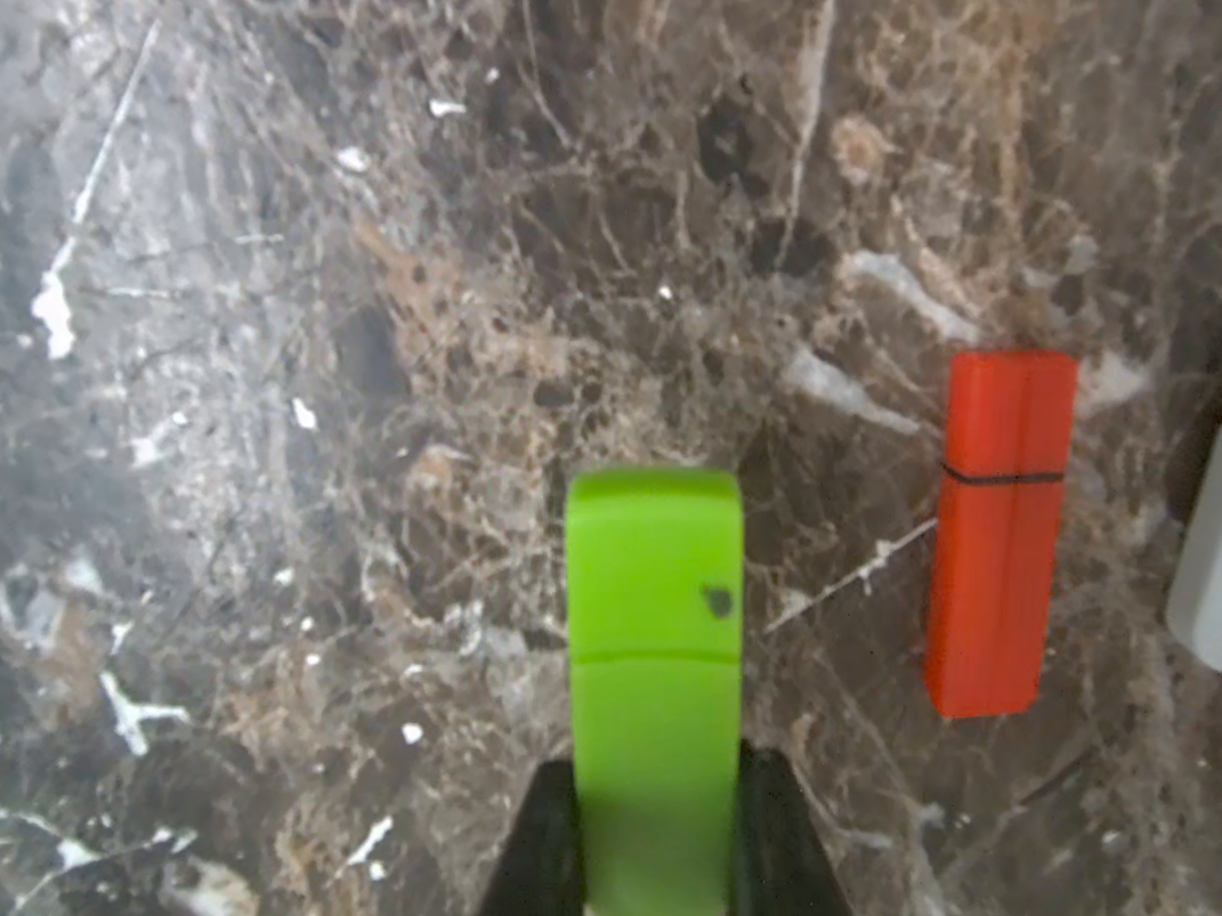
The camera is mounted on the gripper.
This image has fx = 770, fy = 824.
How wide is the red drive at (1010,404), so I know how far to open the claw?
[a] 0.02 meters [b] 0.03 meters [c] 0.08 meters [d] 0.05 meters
[a]
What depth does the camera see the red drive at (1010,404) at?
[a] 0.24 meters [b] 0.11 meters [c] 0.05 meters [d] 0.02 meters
[b]
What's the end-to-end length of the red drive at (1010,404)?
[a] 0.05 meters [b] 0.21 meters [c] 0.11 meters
[a]
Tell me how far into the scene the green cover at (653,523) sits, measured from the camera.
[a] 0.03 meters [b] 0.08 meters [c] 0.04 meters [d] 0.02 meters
[b]
